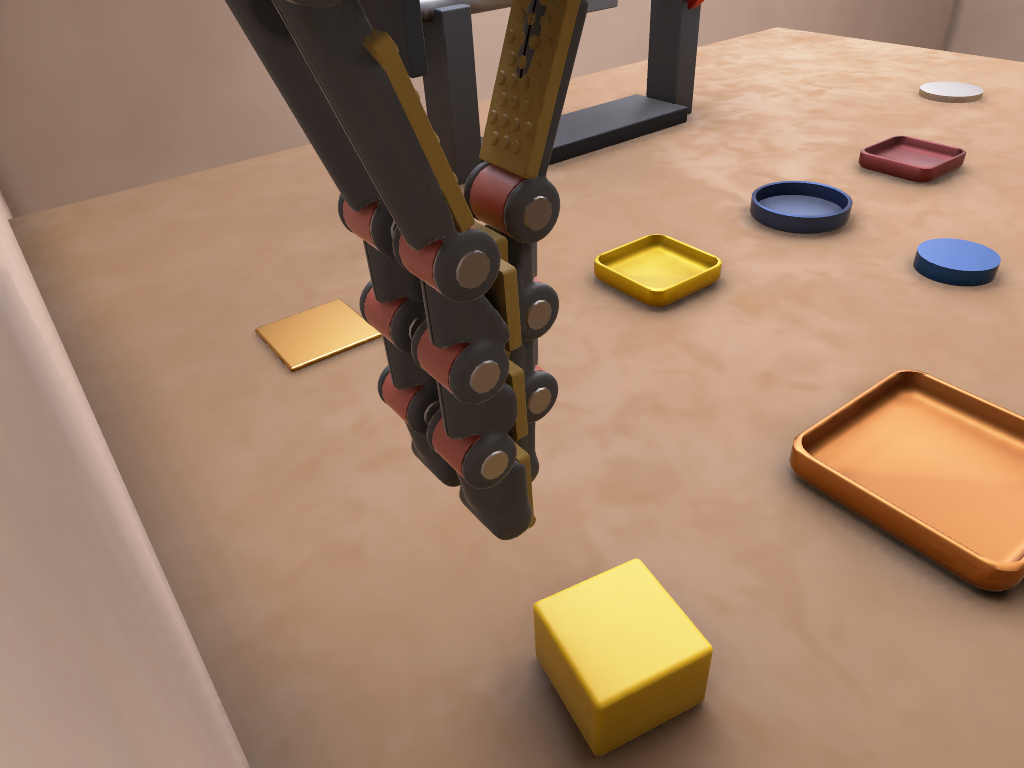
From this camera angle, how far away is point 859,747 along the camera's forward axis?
21.5cm

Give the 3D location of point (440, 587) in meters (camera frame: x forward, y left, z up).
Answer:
(0.270, 0.026, -0.075)

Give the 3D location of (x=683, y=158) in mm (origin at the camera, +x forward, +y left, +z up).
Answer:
(625, -146, 192)

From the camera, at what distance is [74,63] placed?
63.02 inches

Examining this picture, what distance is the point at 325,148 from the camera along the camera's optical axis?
149 mm

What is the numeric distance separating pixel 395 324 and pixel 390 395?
2.9 cm

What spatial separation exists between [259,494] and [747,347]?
25.2 centimetres

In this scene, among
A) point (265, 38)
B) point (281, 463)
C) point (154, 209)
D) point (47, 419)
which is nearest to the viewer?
point (47, 419)

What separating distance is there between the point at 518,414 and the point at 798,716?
0.137m

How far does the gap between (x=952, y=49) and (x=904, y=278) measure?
4.125m

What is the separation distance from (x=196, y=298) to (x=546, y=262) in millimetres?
224

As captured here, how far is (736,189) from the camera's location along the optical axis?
1.847 feet

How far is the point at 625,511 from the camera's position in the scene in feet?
0.972

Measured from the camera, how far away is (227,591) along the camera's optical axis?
27.4 centimetres

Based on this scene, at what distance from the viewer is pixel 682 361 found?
38.0 cm

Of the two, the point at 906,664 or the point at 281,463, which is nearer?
the point at 906,664

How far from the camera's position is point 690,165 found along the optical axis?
2.002 ft

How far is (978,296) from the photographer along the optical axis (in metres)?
0.417

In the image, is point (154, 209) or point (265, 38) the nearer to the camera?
point (265, 38)

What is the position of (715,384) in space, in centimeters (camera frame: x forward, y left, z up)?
(36.2, -10.0, 0.0)

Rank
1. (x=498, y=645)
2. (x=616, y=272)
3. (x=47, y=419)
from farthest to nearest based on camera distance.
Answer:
(x=616, y=272) > (x=498, y=645) > (x=47, y=419)

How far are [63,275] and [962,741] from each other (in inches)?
21.85

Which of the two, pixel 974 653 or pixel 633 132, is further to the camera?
pixel 633 132
